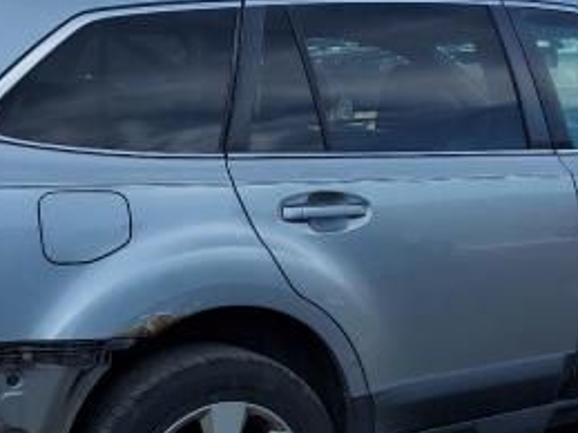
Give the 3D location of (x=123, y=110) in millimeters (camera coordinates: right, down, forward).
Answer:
(-434, -278, 3153)

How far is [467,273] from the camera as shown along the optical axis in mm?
3544

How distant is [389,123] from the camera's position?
140 inches

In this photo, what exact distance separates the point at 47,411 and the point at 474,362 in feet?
4.46

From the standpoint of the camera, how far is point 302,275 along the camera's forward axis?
3.23 metres

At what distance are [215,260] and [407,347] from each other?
714mm

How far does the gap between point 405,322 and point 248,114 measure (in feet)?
2.47

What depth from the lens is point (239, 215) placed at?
10.4 ft

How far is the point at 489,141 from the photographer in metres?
3.71

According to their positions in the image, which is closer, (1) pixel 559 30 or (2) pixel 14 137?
(2) pixel 14 137

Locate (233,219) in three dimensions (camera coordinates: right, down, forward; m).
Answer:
(-0.15, 0.01, 3.16)

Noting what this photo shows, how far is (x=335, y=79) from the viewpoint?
3.50m

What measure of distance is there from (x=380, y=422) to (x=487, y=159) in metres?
0.88

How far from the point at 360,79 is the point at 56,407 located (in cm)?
133

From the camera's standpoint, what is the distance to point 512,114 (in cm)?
380

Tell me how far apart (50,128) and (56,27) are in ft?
0.91

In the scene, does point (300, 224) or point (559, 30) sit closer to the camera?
point (300, 224)

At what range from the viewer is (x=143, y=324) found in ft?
9.78

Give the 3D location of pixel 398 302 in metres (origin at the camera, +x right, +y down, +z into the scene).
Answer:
(0.32, 0.25, 3.42)

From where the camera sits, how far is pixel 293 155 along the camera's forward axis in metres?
3.34
